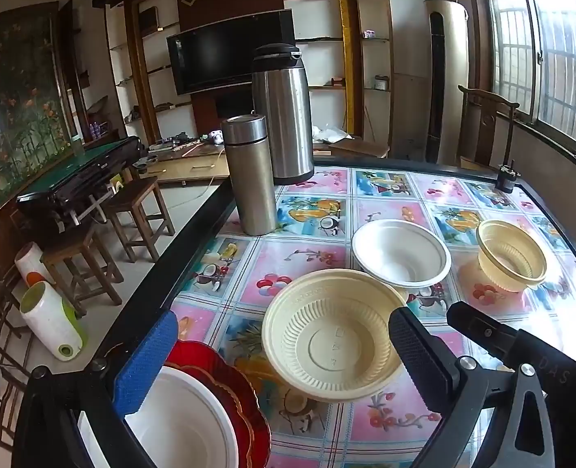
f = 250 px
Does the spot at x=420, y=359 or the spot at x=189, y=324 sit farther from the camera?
the spot at x=189, y=324
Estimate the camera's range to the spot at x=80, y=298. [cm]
It's 109.5 cm away.
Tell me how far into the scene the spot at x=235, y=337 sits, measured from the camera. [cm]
25.9 cm, roughly.
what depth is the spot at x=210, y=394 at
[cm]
Roughly 15.3 cm.
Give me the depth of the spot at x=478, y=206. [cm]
Roughly 42.9 cm from the viewpoint.
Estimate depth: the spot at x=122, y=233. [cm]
The camera is 135.8 cm from the spot at x=122, y=233.
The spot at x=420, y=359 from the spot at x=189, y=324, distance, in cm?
Straight line: 26.4 cm.
